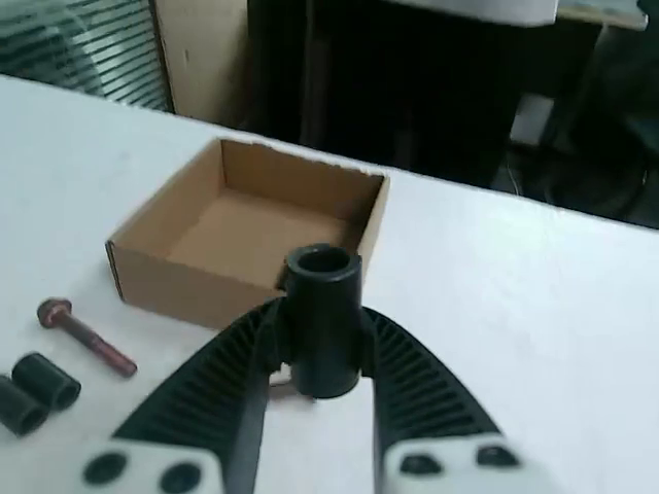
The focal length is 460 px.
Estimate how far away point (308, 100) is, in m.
1.117
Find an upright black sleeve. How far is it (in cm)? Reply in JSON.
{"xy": [323, 310], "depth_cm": 12.1}
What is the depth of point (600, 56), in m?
1.463
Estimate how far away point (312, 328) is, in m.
0.124
